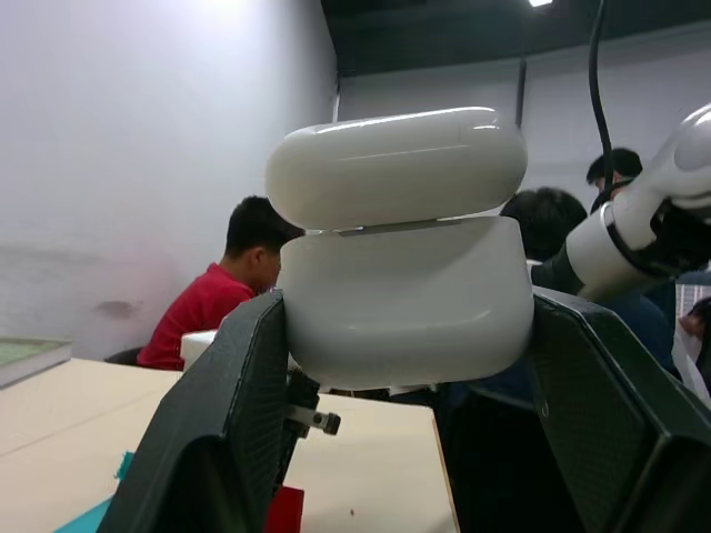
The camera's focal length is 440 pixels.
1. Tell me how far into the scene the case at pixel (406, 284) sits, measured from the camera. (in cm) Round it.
around 9 cm
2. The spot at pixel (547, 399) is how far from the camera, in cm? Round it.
around 8 cm
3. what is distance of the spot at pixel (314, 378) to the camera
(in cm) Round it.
around 9 cm
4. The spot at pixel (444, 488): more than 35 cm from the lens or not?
yes
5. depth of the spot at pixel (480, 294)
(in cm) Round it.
around 9 cm
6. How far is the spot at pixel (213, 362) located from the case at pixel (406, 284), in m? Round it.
around 0.04 m
